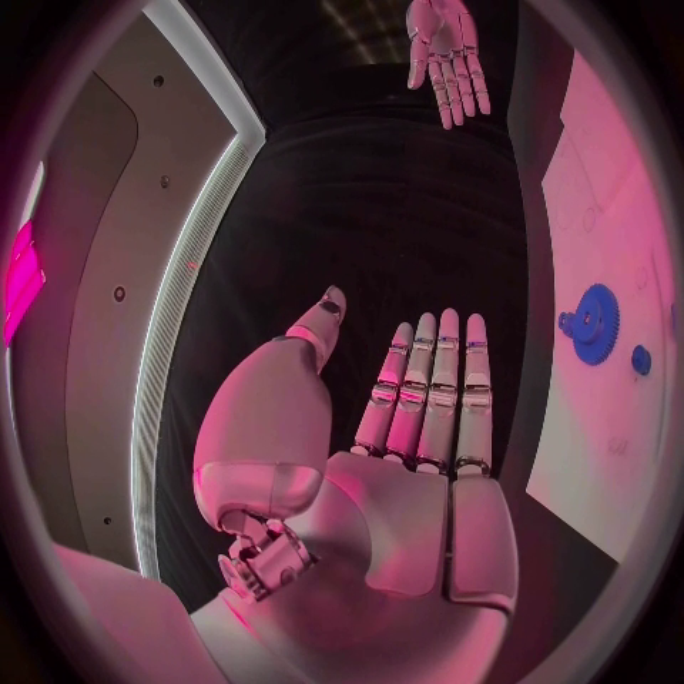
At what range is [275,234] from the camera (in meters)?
0.922

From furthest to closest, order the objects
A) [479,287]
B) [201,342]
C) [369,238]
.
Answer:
1. [201,342]
2. [369,238]
3. [479,287]

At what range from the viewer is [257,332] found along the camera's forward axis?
2.685ft

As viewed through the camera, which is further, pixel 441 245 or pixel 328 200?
pixel 328 200

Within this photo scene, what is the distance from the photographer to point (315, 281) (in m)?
0.758

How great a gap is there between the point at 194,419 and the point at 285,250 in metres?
0.916

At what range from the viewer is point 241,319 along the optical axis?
34.52 inches

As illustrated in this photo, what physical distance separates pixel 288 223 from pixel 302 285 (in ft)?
1.163

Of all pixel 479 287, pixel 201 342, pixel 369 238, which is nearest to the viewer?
pixel 479 287

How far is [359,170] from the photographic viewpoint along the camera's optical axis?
824 millimetres

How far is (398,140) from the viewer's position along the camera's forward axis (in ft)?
2.603

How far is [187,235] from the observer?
1.119m

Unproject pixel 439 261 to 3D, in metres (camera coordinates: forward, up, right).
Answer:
(0.577, 0.217, 0.319)

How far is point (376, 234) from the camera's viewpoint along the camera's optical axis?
0.703 m

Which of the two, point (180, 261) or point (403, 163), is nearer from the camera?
point (403, 163)

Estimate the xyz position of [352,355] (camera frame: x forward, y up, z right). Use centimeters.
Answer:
(60.7, -3.3, 2.6)

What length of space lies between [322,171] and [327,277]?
591 millimetres

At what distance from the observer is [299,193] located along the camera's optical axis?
0.938 metres

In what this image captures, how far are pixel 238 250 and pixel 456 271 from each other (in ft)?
3.783

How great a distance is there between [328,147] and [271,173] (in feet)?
1.496

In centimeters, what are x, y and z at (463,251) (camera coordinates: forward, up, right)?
(55.5, 24.9, 40.7)

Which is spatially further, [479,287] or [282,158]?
[282,158]

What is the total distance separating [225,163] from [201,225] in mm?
544
